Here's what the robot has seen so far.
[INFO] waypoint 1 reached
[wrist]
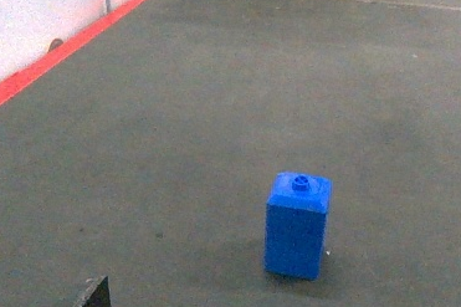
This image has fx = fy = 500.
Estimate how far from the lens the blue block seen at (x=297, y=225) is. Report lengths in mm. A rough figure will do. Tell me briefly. Looks like 382 mm.
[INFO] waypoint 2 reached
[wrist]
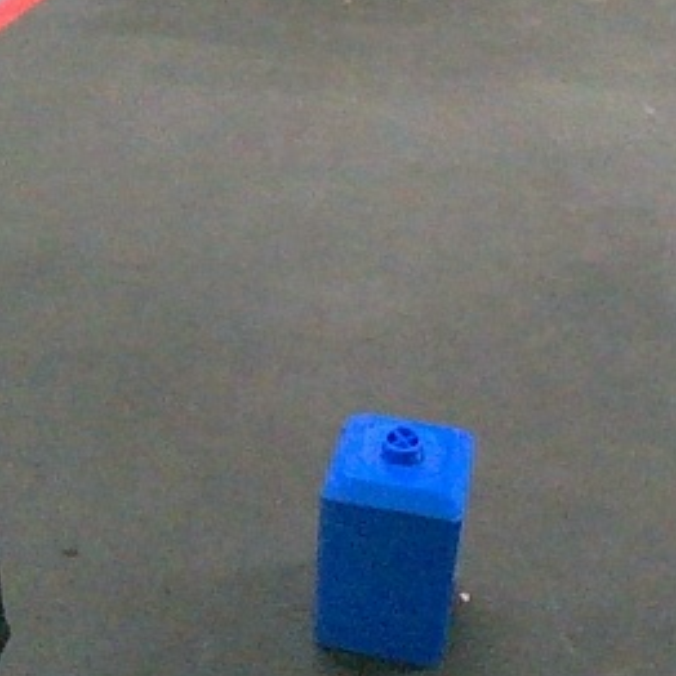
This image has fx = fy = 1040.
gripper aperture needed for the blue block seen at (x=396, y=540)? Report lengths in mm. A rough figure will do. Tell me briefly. Somewhere near 46 mm.
